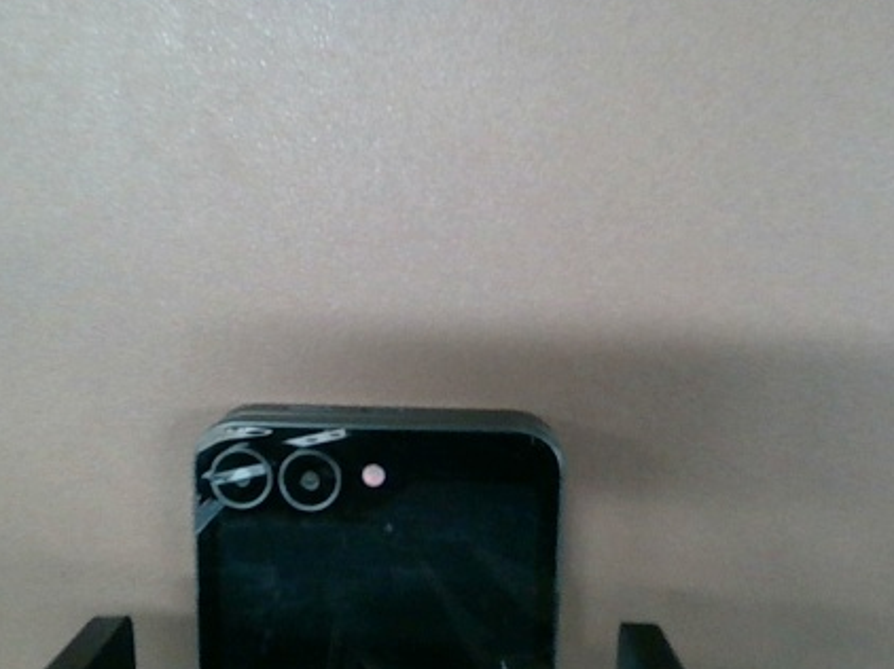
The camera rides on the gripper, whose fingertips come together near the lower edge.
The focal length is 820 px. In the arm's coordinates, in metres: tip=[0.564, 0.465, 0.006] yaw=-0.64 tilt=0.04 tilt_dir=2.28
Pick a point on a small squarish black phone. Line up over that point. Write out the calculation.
Small squarish black phone: at (380, 619)
Spot straight below the gripper: (383, 642)
Offset right in the picture ≈ 0.000 m
Offset up in the picture ≈ 0.006 m
Picture right, in the arm's axes = (cos(yaw), sin(yaw)) = (cos(-0.64), sin(-0.64)) = (0.802, -0.597)
Picture up, in the arm's axes = (-sin(yaw), cos(yaw)) = (0.597, 0.802)
Move = offset right × picture right + offset up × picture up = 0.000 × (0.802, -0.597) + 0.006 × (0.597, 0.802) = (0.004, 0.005) m
Target = tip + move = (0.564, 0.465) + (0.004, 0.005) = (0.568, 0.470) m
Length of the move = √(0.004² + 0.005²) = 0.006 m
Lined up before the move (within 0.02 m)? 0.006 < 0.02, so yes
